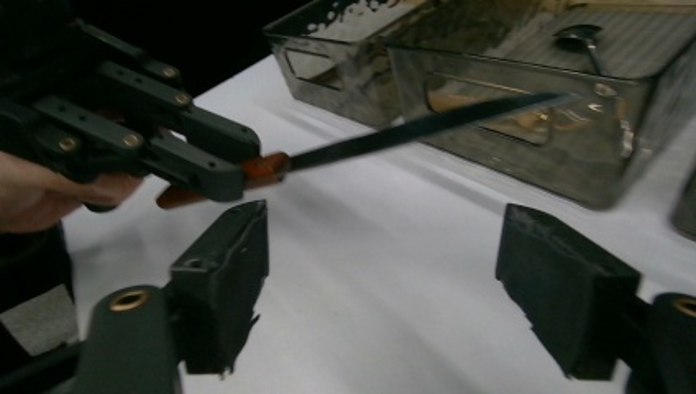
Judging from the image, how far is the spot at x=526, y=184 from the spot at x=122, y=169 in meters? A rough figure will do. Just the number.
0.21
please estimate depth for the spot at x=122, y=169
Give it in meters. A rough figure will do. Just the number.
0.15
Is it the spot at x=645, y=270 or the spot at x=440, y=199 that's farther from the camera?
spot at x=440, y=199
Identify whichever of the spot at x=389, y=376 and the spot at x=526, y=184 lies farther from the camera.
spot at x=526, y=184
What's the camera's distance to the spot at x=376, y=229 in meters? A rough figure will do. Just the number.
0.23
